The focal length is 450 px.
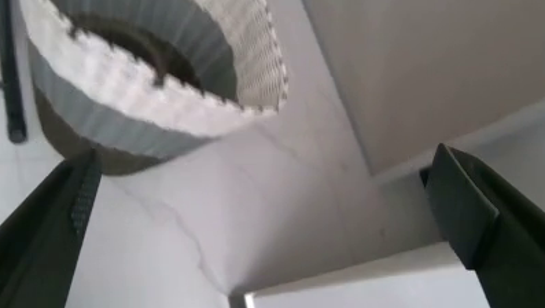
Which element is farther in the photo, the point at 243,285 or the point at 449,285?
the point at 243,285

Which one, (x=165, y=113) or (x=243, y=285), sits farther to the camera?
(x=243, y=285)

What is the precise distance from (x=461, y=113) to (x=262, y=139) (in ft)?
1.685

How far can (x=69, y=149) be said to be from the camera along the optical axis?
0.910 m

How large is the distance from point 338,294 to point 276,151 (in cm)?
59.2

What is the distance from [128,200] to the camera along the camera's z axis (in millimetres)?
1006

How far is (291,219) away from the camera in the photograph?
3.978 feet

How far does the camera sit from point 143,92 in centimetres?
67.1

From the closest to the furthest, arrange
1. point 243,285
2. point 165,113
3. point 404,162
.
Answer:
point 165,113 → point 243,285 → point 404,162

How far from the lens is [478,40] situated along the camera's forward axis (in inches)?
44.09

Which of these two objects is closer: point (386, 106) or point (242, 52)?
point (242, 52)

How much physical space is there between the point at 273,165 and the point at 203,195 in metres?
0.231

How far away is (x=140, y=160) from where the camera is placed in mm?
919

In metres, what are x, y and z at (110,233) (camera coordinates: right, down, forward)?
(-0.367, 0.178, 0.964)

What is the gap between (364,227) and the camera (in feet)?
4.380

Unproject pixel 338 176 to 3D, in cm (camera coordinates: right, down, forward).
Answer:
(19.1, 6.8, 134.2)

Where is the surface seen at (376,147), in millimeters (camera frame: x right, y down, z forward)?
(310, -18, 1375)

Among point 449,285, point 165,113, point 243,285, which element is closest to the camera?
point 449,285

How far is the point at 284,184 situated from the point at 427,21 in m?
0.572

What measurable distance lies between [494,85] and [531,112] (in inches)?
4.00

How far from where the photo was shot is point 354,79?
141.2 cm

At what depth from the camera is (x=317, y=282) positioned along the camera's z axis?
2.756 ft

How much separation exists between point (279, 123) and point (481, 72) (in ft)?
1.722
